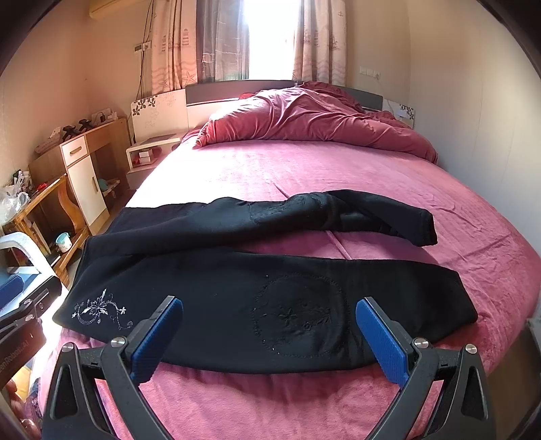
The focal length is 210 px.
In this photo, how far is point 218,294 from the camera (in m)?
0.296

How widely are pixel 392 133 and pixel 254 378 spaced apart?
1.424 meters

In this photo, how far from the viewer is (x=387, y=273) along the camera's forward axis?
316mm

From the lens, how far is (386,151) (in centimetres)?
105.5

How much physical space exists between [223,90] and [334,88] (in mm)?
984

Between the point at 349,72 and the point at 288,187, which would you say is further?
the point at 349,72

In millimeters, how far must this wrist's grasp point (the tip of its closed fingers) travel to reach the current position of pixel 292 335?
157

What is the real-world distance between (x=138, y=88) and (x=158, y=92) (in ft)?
0.988

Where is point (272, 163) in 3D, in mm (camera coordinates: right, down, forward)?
(11, -267, 738)

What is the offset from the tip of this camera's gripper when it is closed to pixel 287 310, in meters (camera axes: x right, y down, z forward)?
(0.025, 0.067, 0.151)

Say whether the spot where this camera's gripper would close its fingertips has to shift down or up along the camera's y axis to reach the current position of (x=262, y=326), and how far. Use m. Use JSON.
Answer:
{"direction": "down", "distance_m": 0.085}

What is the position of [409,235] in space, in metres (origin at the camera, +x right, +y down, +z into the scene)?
(0.280, -0.003, 0.348)

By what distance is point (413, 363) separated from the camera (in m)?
0.057

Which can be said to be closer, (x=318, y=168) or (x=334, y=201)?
(x=334, y=201)

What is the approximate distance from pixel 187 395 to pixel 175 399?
0.058 ft

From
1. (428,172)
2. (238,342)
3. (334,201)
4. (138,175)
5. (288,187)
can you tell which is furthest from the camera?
(138,175)

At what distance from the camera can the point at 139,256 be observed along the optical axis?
0.342 meters

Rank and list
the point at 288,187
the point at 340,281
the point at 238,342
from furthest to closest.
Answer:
1. the point at 288,187
2. the point at 340,281
3. the point at 238,342

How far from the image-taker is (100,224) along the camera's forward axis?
122.7 centimetres

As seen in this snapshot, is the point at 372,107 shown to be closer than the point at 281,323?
No

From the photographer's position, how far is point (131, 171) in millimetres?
1414

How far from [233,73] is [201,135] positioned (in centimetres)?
98.9

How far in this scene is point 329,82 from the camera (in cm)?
150.4

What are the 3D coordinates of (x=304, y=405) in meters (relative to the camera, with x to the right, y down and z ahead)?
(0.040, 0.196, 0.180)

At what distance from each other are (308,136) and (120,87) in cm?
191.4

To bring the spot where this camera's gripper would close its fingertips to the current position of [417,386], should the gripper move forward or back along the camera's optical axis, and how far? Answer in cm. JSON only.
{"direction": "back", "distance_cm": 8.8}

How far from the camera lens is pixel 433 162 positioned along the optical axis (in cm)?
115.6
